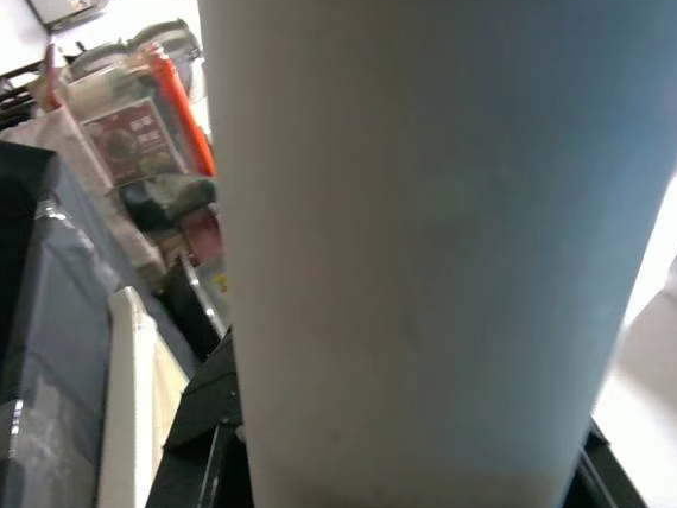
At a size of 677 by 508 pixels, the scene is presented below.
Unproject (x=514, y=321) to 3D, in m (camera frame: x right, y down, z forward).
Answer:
(0.017, 0.006, 0.046)

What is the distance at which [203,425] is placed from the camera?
0.217ft

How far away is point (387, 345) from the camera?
1.86 inches

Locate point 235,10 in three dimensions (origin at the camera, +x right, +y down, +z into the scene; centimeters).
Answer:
(-0.9, -2.2, 4.3)

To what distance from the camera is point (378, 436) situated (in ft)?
0.169

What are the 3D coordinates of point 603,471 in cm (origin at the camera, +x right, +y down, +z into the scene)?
(3.6, 2.9, 6.6)

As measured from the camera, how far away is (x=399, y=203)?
0.042 m

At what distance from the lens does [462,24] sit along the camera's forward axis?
0.037 meters

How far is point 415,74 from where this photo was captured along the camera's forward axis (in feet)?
0.127

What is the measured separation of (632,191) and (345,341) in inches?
1.18

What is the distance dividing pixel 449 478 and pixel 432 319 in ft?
0.068

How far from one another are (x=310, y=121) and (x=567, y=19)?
22mm

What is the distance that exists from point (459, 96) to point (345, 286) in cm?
2.0

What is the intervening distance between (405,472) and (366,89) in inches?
1.60

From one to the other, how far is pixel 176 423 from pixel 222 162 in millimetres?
42

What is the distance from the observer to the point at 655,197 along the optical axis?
46 mm

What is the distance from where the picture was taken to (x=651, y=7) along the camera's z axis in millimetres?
38

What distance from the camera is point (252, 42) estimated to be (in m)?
0.043
